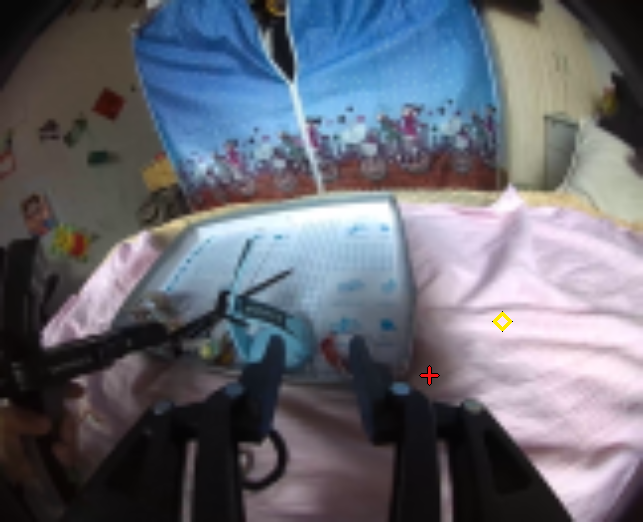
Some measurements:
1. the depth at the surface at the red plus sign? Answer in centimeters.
14.7 cm
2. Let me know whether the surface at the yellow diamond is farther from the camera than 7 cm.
yes
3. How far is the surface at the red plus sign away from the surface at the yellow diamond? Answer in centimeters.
7.5 cm
